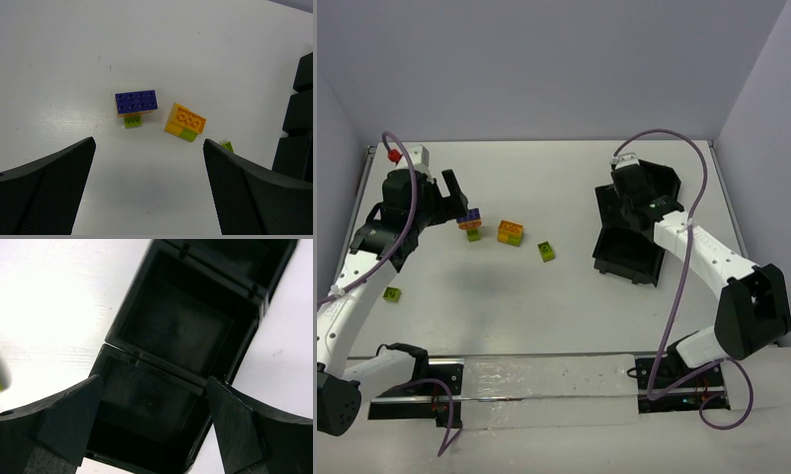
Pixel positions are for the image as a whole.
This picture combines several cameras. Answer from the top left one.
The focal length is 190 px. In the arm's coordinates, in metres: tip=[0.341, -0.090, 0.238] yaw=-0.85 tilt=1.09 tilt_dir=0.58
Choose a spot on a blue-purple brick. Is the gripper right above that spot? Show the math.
Blue-purple brick: at (136, 101)
Going straight down, the gripper lands at: (122, 149)
Error right in the image ≈ 0.010 m
Error up in the image ≈ 0.071 m
Image right, in the arm's axes = (cos(yaw), sin(yaw)) = (cos(-0.85), sin(-0.85)) = (0.660, -0.751)
Image up, in the arm's axes = (-sin(yaw), cos(yaw)) = (0.751, 0.660)
Move = error right × image right + error up × image up = 0.010 × (0.660, -0.751) + 0.071 × (0.751, 0.660) = (0.060, 0.039) m
Goal = tip + move = (0.341, -0.090) + (0.060, 0.039) = (0.401, -0.051) m
Length of the move = √(0.060² + 0.039²) = 0.072 m
Lined up (within 0.02 m)? 0.072 ≥ 0.02, so no
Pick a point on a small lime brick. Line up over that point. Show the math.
Small lime brick: at (133, 121)
Going straight down, the gripper lands at: (122, 149)
Error right in the image ≈ 0.016 m
Error up in the image ≈ 0.051 m
Image right, in the arm's axes = (cos(yaw), sin(yaw)) = (cos(-0.85), sin(-0.85)) = (0.660, -0.751)
Image up, in the arm's axes = (-sin(yaw), cos(yaw)) = (0.751, 0.660)
Move = error right × image right + error up × image up = 0.016 × (0.660, -0.751) + 0.051 × (0.751, 0.660) = (0.049, 0.022) m
Goal = tip + move = (0.341, -0.090) + (0.049, 0.022) = (0.390, -0.068) m
Length of the move = √(0.049² + 0.022²) = 0.054 m
Lined up before moving (within 0.02 m)? 0.054 ≥ 0.02, so no
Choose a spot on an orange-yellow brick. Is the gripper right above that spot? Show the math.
Orange-yellow brick: at (186, 121)
Going straight down, the gripper lands at: (122, 149)
Error right in the image ≈ 0.113 m
Error up in the image ≈ 0.055 m
Image right, in the arm's axes = (cos(yaw), sin(yaw)) = (cos(-0.85), sin(-0.85)) = (0.660, -0.751)
Image up, in the arm's axes = (-sin(yaw), cos(yaw)) = (0.751, 0.660)
Move = error right × image right + error up × image up = 0.113 × (0.660, -0.751) + 0.055 × (0.751, 0.660) = (0.116, -0.049) m
Goal = tip + move = (0.341, -0.090) + (0.116, -0.049) = (0.457, -0.139) m
Length of the move = √(0.116² + (-0.049)²) = 0.126 m
Lined up (within 0.02 m)? 0.126 ≥ 0.02, so no
